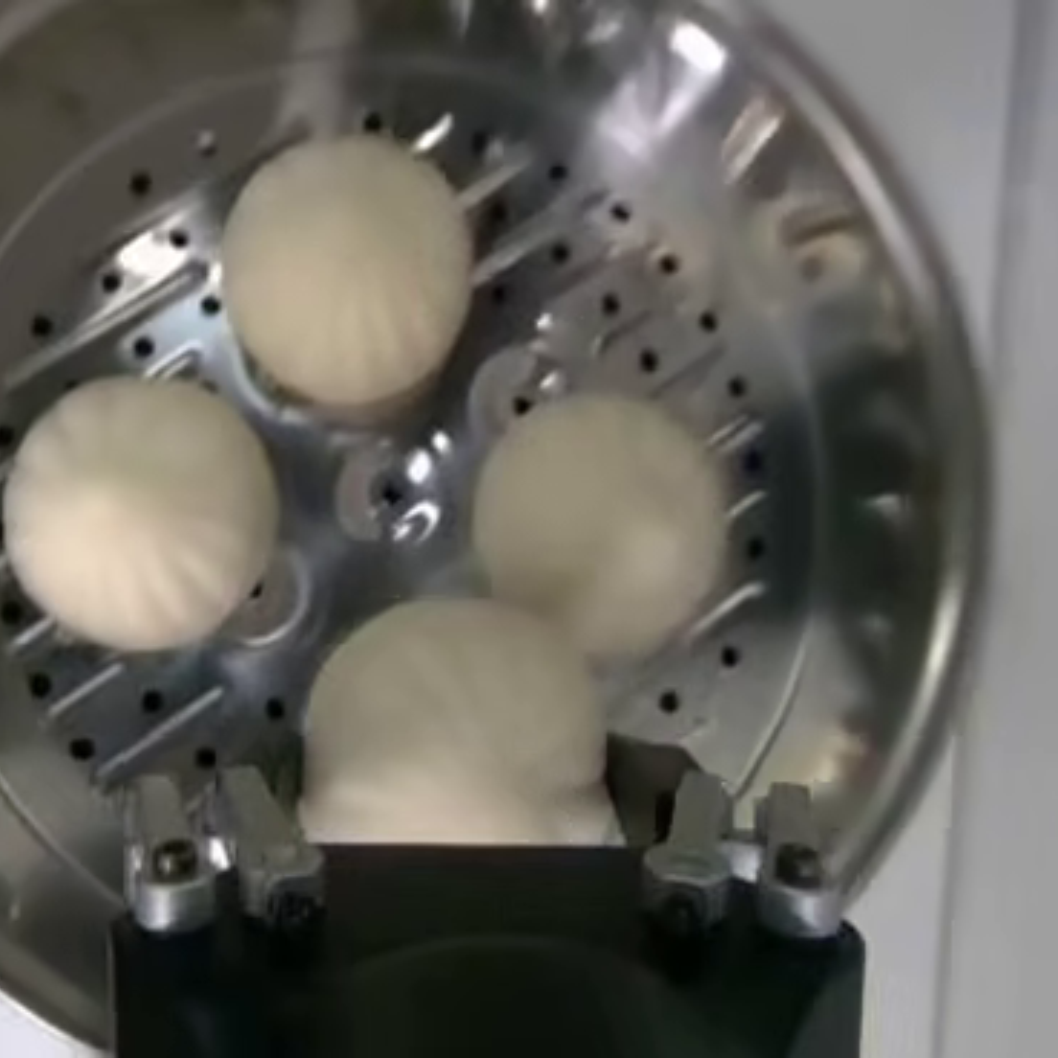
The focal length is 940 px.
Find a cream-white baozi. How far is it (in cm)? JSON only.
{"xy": [142, 490], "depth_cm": 24.4}
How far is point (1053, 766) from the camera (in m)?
0.448
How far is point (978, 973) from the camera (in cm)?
43.4
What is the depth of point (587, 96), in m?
0.296
